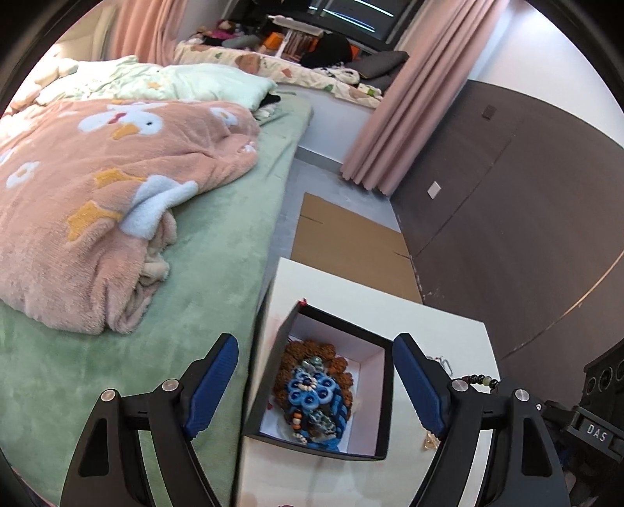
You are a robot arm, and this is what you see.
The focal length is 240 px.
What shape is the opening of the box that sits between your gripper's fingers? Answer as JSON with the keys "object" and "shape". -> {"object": "box", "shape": "rectangular"}
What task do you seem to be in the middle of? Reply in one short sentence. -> I seem to be sorting beaded jewelry into or out of an open box.
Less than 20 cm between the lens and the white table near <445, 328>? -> no
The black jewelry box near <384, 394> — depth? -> That's 18.5 cm.
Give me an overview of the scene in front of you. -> I'm looking at a bedroom, with a bed on the left that has a green sheet and a fluffy pink blanket. Near my gripper is a white surface with an open, dark-edged box of beads and trinkets, and a few small items lie beside it. Farther back are pink curtains, a window with a cluttered sill, and a dark wall panel on the right.
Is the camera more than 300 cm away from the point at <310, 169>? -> no
